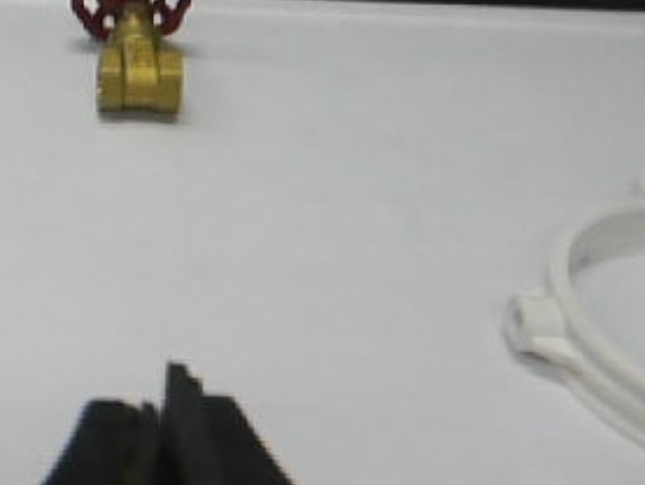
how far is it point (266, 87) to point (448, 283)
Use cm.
I'd say 14.0 cm.
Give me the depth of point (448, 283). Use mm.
That's 407 mm.
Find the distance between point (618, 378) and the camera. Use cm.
It's about 35.8 cm away.
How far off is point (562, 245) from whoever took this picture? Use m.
I'd say 0.403 m.
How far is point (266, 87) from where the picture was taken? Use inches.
Point (266, 87) sits about 19.6 in away.
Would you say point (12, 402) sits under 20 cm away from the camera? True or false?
false
